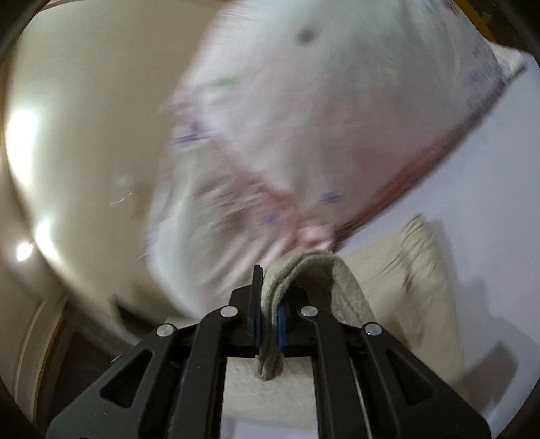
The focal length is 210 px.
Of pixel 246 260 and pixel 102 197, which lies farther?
pixel 102 197

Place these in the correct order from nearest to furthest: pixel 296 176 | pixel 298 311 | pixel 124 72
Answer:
pixel 298 311 → pixel 296 176 → pixel 124 72

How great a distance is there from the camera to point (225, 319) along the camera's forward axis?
2.83 inches

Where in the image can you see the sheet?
(489,188)

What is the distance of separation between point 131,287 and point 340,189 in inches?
44.62

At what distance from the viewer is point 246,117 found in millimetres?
234

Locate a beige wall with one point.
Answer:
(84, 134)

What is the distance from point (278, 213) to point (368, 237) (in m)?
0.140

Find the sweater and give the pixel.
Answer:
(405, 276)

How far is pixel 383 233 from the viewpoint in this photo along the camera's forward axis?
9.26 inches

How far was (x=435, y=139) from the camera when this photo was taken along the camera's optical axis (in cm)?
18.1

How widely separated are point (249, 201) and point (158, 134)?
32.6 centimetres

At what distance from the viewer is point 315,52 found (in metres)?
0.157

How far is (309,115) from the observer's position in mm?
202

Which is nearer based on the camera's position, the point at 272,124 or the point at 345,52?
the point at 345,52

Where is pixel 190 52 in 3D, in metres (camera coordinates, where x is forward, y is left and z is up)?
(0.321, 0.171, 0.378)

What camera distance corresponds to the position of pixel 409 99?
0.159m

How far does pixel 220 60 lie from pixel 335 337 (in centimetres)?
31.6

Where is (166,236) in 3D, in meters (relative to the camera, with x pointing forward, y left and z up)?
(0.417, 0.222, -0.027)

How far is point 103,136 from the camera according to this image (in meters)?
0.432
